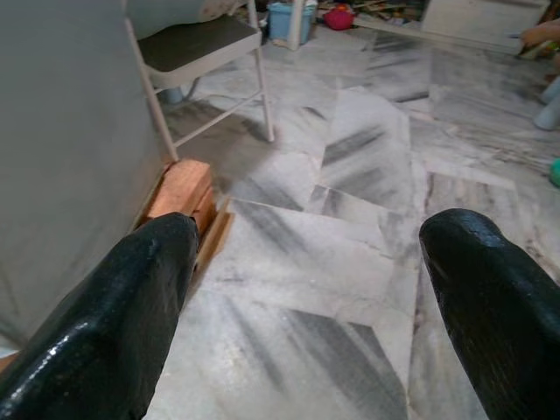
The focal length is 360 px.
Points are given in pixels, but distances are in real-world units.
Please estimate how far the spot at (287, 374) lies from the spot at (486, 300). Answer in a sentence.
The distance from the spot at (287, 374) to the spot at (486, 300) is 0.781 m.
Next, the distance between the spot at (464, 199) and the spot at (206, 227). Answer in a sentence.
Measured in 3D, the distance from the spot at (464, 199) to the spot at (206, 227) is 0.841 m.
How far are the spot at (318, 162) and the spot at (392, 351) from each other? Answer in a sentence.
Between the spot at (318, 162) and the spot at (392, 351), the distance is 0.653 m.
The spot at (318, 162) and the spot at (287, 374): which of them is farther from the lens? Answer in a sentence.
In this photo, of the spot at (318, 162) and the spot at (287, 374), the more distant one is the spot at (318, 162).
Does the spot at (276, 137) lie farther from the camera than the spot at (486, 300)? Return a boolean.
true
